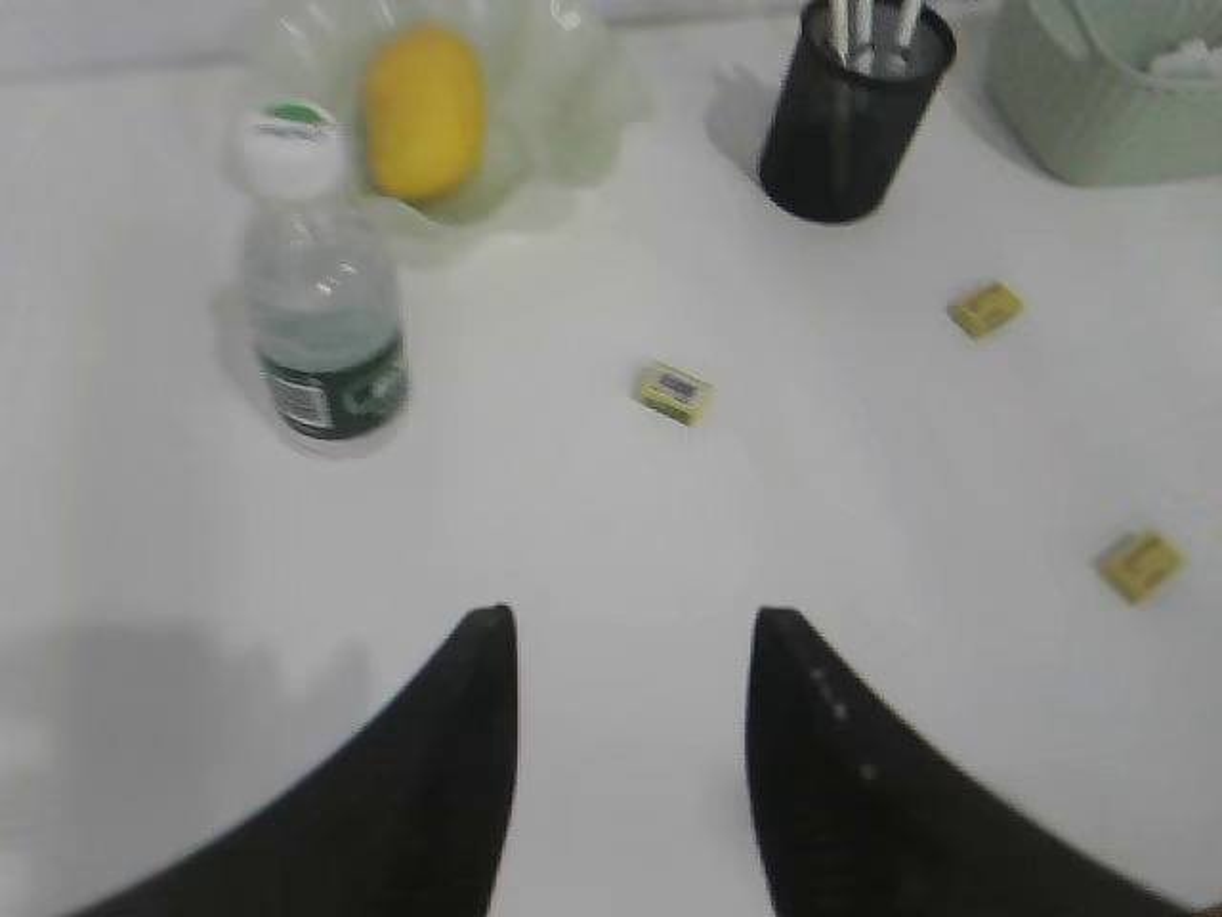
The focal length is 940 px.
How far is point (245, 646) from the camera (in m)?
0.385
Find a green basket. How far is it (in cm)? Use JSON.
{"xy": [1100, 123], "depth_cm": 53.5}
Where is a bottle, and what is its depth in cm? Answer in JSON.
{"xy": [319, 281], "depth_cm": 34.2}
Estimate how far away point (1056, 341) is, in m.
0.514
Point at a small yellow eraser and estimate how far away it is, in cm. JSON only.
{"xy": [1142, 562], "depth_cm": 43.5}
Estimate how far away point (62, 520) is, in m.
0.406
